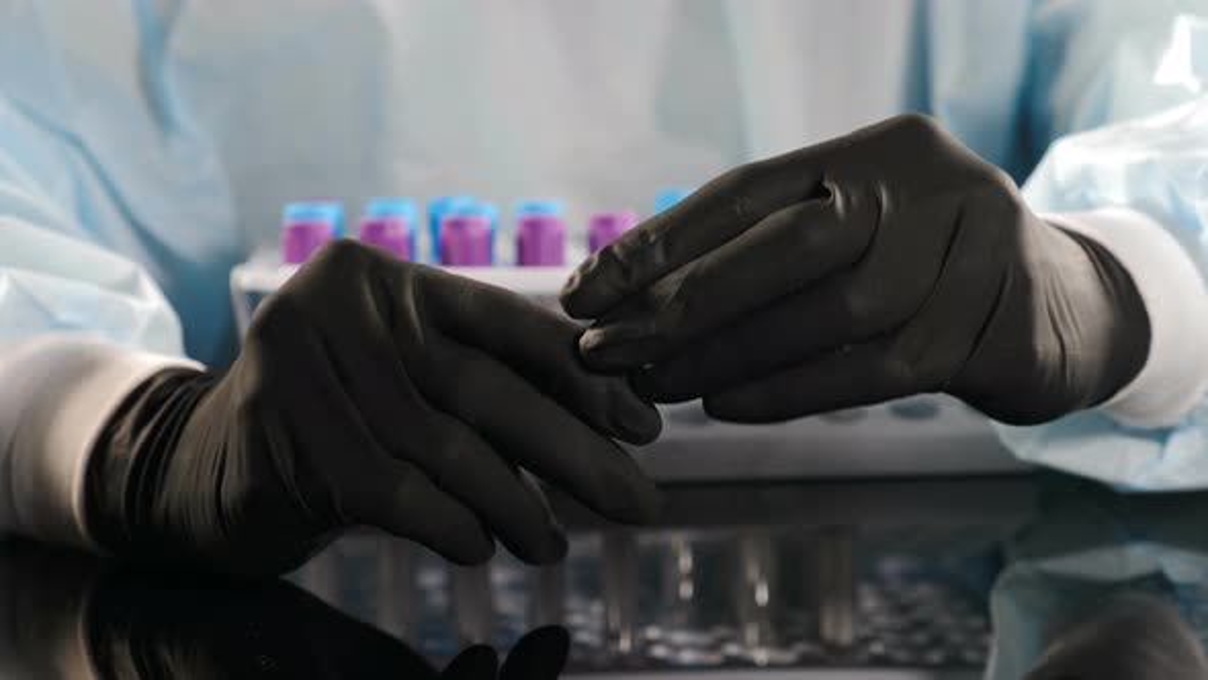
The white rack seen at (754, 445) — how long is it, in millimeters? 305 mm
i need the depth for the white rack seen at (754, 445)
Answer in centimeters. 94.6 cm
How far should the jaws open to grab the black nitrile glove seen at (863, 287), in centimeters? 8.5 cm
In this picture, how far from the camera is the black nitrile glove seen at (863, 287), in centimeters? 77.3 cm
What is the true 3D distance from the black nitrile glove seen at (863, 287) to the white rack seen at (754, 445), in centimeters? 18.3 cm
